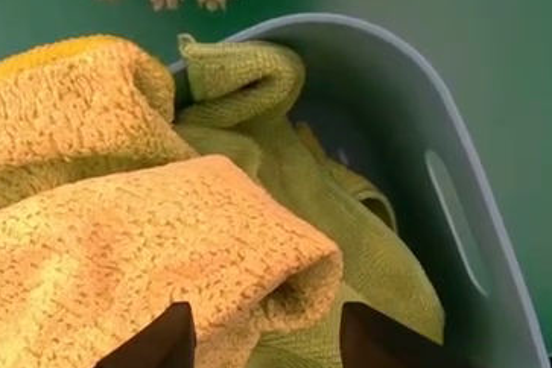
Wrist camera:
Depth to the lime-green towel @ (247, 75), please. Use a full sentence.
The lime-green towel @ (247, 75) is at a depth of 6.5 inches.

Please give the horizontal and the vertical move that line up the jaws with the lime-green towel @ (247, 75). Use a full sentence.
To aim the arm at the lime-green towel @ (247, 75), jog it 0.1 inches to the left and 2.0 inches up.

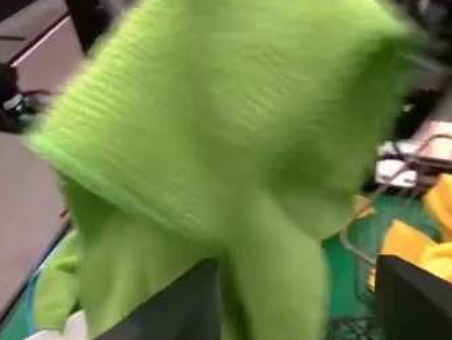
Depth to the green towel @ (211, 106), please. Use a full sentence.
The green towel @ (211, 106) is at a depth of 4.5 inches.

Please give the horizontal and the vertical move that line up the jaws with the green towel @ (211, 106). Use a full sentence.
To aim the arm at the green towel @ (211, 106), jog it 0.9 inches to the left and 1.6 inches up.

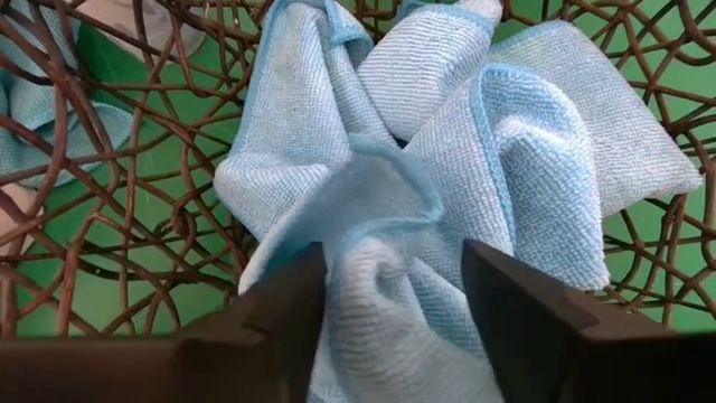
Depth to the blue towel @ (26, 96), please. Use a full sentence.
The blue towel @ (26, 96) is at a depth of 7.5 inches.

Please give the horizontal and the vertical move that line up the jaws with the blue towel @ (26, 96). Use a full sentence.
To aim the arm at the blue towel @ (26, 96), jog it 7.3 inches to the left and 1.6 inches up.

